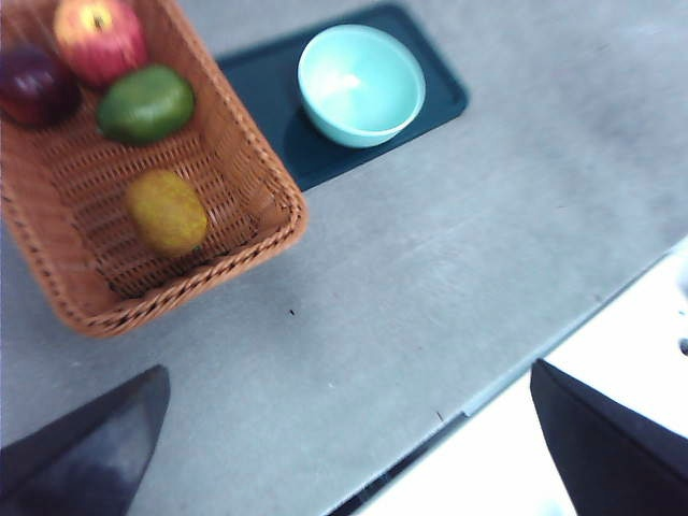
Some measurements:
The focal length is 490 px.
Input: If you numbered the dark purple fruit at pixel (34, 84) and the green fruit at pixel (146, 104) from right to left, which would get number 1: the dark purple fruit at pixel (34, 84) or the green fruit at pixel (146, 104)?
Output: The green fruit.
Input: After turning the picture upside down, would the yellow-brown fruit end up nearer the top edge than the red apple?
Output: Yes.
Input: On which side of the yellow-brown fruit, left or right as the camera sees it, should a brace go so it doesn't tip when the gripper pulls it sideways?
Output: Right.
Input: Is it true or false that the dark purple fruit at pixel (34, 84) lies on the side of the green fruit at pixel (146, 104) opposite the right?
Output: True.
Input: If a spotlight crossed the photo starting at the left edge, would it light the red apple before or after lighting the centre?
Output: Before.
